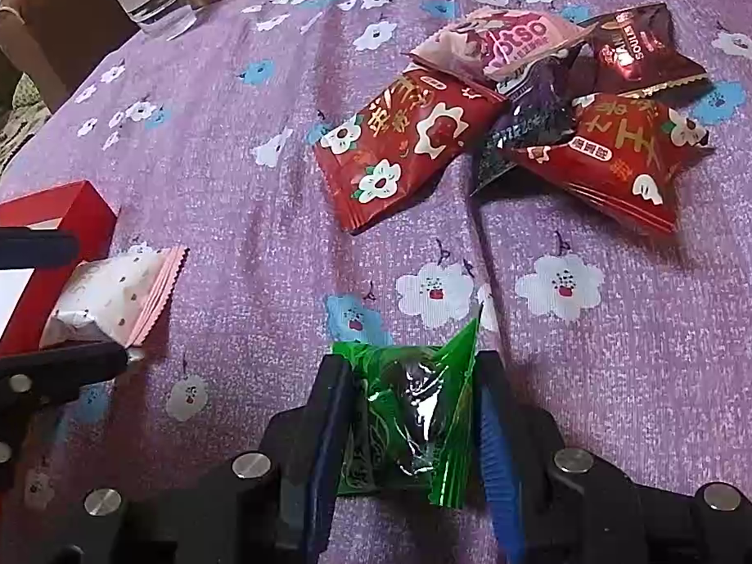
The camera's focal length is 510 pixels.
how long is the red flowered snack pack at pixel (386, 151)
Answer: Approximately 66 mm
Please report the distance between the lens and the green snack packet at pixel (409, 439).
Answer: Approximately 112 mm
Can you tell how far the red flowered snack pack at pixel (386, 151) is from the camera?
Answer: Approximately 186 mm
